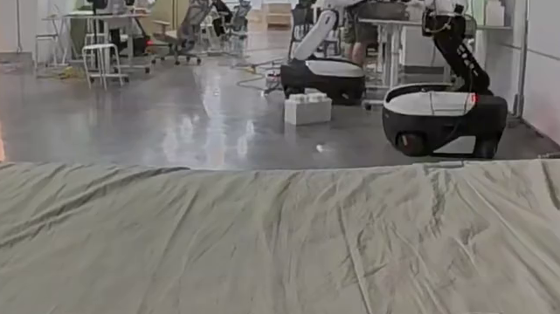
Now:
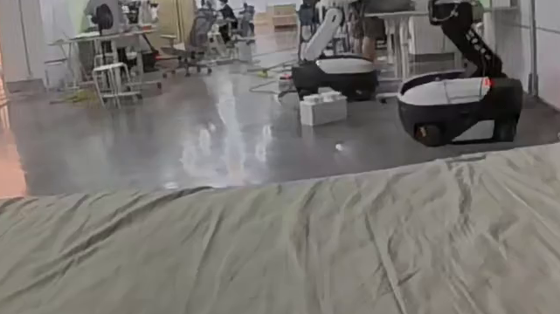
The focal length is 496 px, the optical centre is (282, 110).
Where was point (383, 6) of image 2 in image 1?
[378, 13]
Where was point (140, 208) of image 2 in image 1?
[116, 182]
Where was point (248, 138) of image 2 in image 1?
[231, 130]
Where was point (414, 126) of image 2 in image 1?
[396, 134]
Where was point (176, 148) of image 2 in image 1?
[157, 134]
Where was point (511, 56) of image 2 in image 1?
[499, 75]
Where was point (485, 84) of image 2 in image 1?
[470, 99]
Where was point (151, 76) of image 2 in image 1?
[140, 60]
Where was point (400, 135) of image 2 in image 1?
[381, 142]
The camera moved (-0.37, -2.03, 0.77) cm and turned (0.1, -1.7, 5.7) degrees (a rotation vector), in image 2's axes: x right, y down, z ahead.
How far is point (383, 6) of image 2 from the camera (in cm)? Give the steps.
Same point in image 1: (378, 13)
Lens distortion: small
Without the rotation = (378, 13) rotated by (-0.1, 1.7, -5.7) degrees = (383, 3)
Parallax in y = 3 - 6 = -3 px, too small to triangulate
Depth by eye: about 395.8 cm
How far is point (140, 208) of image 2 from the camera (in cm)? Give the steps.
Same point in image 1: (116, 182)
Lens distortion: too large to triangulate
Depth by eye: about 92.9 cm
